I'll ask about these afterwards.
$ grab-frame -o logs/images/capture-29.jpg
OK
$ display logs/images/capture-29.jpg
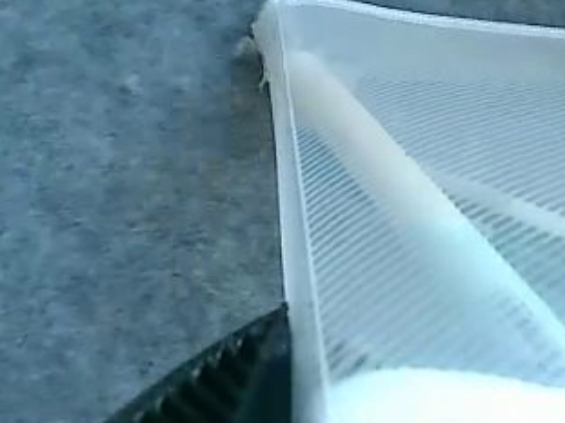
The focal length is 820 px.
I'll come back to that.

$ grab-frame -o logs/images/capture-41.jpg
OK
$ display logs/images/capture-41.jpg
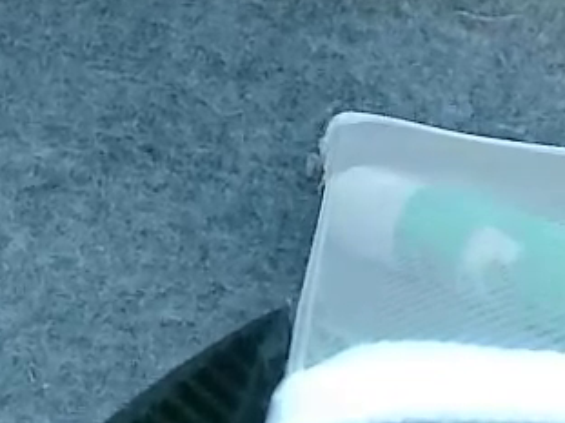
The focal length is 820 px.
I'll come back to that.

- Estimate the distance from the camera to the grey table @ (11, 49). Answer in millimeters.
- 285 mm
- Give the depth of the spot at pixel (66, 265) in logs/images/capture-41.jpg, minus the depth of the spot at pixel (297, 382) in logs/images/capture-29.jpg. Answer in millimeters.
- 162 mm
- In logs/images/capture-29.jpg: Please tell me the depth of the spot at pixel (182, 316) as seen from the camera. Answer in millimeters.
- 257 mm
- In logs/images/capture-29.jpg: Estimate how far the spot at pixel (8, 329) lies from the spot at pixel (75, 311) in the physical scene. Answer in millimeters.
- 20 mm
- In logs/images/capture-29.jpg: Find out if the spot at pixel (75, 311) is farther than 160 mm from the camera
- Yes
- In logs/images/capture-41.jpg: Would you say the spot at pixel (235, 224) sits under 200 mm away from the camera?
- No
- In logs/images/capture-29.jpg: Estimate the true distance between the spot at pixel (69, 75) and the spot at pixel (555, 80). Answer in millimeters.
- 158 mm
